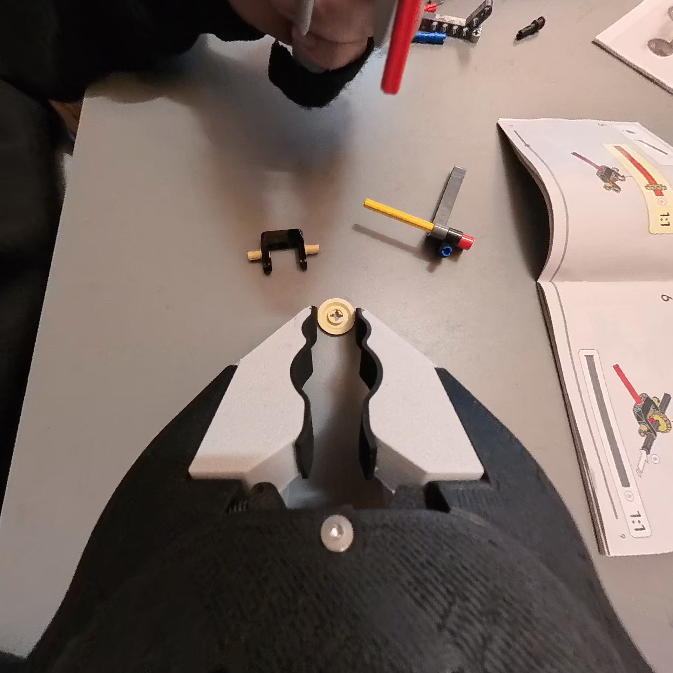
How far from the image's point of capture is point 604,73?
0.218 metres

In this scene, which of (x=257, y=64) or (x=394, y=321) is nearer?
(x=394, y=321)

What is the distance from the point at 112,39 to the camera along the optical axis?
179 millimetres

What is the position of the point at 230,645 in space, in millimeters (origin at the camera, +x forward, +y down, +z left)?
(38, 42, 14)

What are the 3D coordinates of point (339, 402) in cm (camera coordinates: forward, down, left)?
(14.3, 3.4, -0.2)

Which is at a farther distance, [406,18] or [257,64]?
[257,64]

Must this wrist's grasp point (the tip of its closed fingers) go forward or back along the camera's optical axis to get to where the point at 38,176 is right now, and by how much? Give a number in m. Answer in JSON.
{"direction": "forward", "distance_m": 0.025}

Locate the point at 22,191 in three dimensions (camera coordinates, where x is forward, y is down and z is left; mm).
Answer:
(168, -86, 187)

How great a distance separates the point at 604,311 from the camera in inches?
6.28

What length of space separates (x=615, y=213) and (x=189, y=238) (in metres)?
0.240

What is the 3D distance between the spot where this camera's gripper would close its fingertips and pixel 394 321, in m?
0.033

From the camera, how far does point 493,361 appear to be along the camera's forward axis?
0.499 ft

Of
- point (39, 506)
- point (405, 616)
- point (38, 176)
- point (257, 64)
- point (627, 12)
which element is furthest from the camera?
point (627, 12)

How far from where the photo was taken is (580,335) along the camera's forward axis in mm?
155

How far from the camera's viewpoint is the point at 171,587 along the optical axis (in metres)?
0.043

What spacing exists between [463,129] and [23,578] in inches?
13.30

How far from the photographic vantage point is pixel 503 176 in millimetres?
187

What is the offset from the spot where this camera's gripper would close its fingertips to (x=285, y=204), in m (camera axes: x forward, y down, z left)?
(0.022, -0.067, 0.032)

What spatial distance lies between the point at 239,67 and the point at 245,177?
0.098 meters

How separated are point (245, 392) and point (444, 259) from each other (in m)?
0.139

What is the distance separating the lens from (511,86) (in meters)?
0.210

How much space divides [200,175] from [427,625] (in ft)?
0.723

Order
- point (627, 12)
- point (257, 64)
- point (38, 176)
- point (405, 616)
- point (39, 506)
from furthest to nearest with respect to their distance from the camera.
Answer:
point (627, 12) → point (257, 64) → point (38, 176) → point (39, 506) → point (405, 616)

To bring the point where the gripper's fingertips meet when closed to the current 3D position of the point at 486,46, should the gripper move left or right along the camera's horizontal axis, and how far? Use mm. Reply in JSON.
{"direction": "right", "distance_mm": 118}

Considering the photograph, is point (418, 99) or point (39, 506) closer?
point (39, 506)

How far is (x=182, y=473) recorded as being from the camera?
63mm

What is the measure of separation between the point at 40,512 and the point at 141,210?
15.9cm
